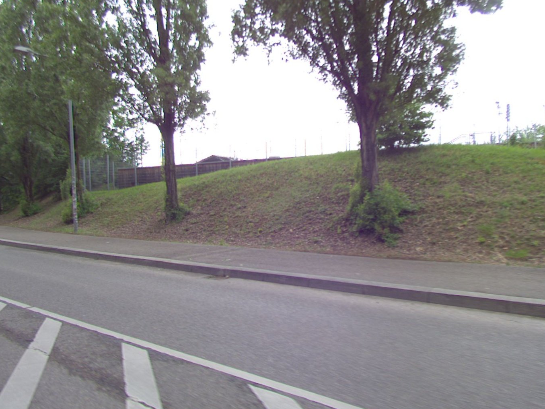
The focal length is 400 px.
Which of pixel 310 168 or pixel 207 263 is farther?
pixel 310 168

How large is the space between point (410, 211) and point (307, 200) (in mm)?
4331

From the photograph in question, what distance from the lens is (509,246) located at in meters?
9.39

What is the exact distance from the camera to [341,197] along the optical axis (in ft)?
47.3

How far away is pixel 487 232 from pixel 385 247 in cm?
254

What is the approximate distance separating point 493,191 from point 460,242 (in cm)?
258

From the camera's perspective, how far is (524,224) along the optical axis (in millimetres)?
9797

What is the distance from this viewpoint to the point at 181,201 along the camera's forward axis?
2029 cm

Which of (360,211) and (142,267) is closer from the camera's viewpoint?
(142,267)

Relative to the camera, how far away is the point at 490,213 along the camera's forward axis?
34.9 ft

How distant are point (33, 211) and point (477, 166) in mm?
30910

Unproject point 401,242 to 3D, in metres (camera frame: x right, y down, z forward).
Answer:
(3.46, 0.98, 10.69)

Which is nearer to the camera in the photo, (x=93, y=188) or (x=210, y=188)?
(x=210, y=188)

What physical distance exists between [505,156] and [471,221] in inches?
167

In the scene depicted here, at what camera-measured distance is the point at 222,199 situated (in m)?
18.7

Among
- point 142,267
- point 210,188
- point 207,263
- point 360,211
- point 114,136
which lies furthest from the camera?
point 114,136

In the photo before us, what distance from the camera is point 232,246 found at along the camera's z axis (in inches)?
535

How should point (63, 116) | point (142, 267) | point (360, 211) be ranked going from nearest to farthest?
point (142, 267), point (360, 211), point (63, 116)

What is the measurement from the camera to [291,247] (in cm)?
1237

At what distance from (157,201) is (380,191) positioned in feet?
45.2

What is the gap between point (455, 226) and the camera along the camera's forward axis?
10712mm

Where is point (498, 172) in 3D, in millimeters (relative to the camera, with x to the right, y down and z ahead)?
(7146, -997, 12528)

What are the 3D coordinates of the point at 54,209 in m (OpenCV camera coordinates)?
(-16.53, 0.33, 30.78)
